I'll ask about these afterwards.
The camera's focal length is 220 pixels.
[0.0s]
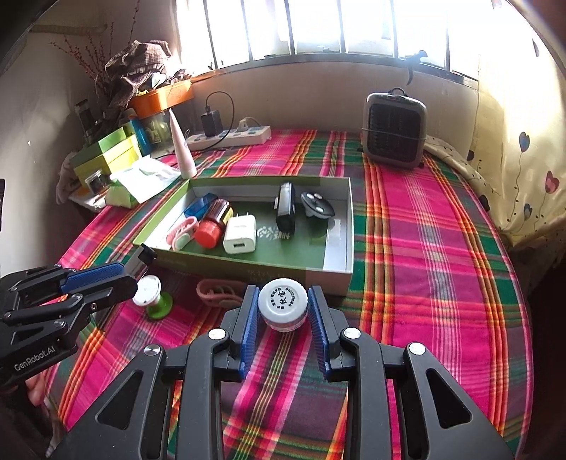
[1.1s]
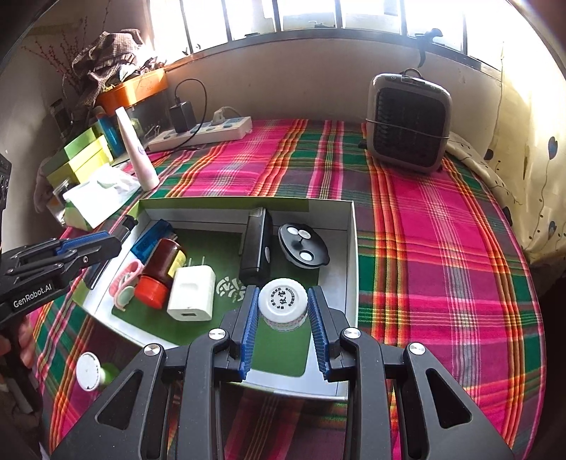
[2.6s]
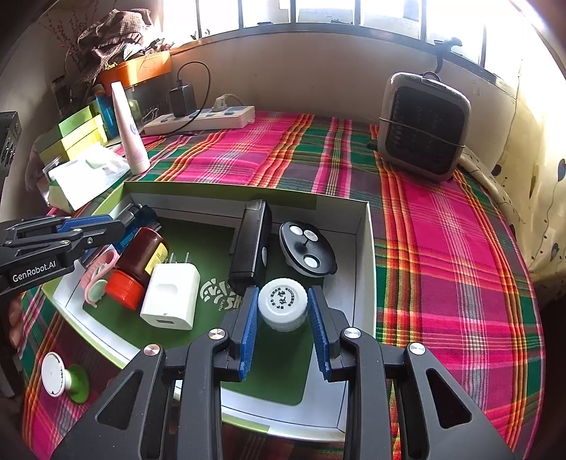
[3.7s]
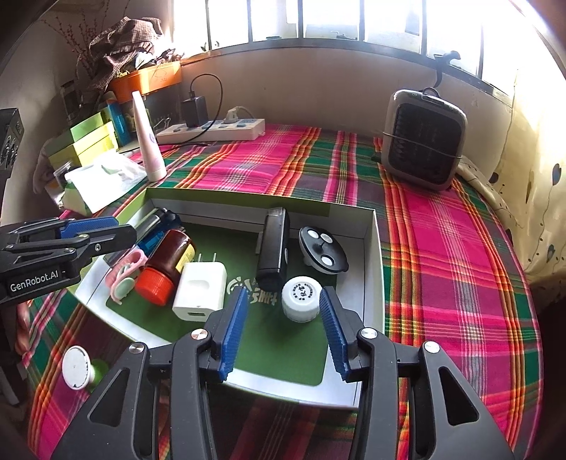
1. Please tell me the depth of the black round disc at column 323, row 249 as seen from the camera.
6.3 inches
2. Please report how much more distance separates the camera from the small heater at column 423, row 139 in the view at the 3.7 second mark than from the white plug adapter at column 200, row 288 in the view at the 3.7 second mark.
3.4 inches
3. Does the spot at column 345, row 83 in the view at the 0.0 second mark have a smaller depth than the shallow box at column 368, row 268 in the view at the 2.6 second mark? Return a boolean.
false
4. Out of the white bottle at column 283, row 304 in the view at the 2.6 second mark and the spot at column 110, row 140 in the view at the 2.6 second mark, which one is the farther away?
the spot at column 110, row 140 in the view at the 2.6 second mark
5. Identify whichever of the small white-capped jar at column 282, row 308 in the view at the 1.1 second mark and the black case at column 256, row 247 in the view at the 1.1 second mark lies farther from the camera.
the black case
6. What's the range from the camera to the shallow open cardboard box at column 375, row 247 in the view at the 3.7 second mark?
5.8 inches
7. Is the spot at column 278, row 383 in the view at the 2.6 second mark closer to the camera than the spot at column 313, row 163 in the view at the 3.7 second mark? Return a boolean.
true
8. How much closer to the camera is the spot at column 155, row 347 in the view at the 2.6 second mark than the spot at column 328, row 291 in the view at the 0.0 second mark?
4.7 inches
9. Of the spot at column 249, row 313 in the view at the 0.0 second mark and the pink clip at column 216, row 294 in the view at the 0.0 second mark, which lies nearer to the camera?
the spot at column 249, row 313 in the view at the 0.0 second mark
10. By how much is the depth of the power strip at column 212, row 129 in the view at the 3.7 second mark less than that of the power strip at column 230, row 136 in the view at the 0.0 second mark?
4.3 inches
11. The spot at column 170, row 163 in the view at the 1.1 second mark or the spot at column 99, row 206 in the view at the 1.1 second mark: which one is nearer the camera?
the spot at column 99, row 206 in the view at the 1.1 second mark
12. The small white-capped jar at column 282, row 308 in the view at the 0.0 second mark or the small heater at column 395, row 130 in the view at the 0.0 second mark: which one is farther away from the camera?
the small heater
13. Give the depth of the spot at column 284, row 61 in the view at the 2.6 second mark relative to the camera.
14.6 inches
